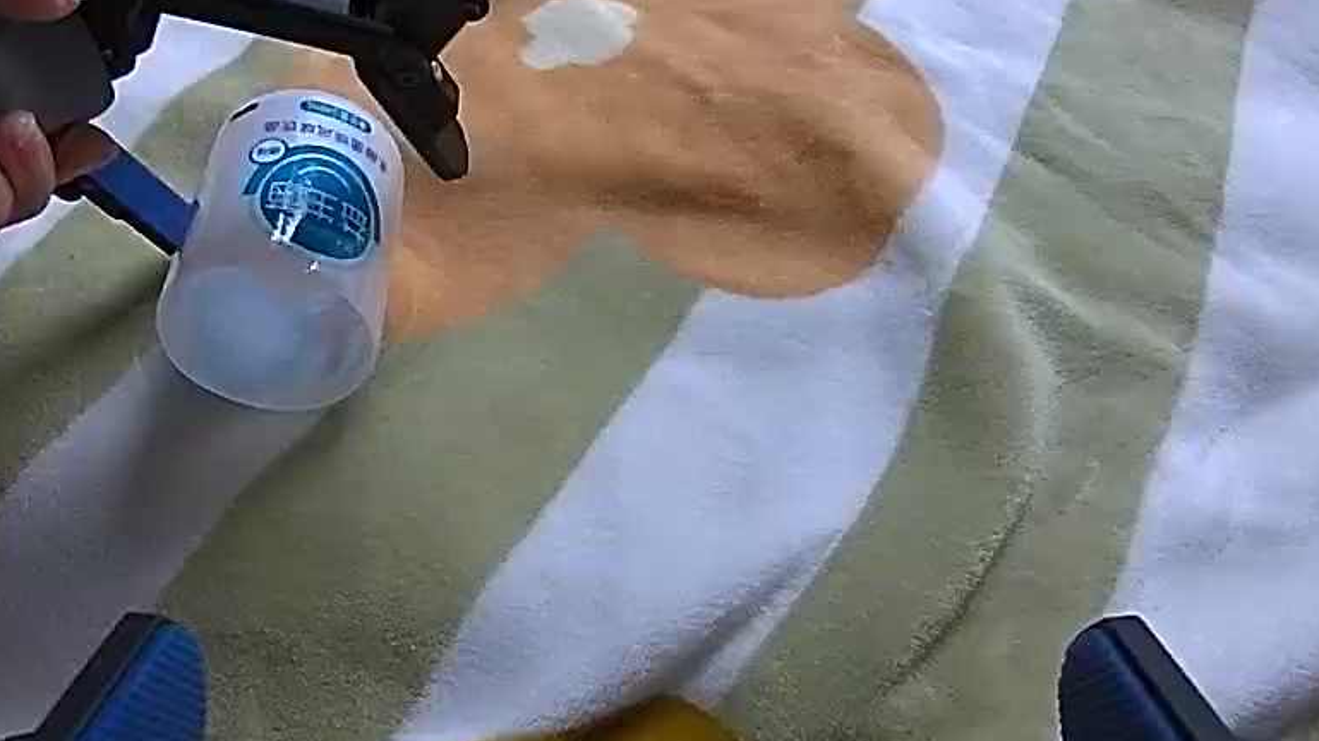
Input: Perspective aside, which is smaller, the white cup or the blue label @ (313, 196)?
Output: The blue label
Input: Which horizontal direction must the blue label itself travel to be centred in the picture?
Output: Right
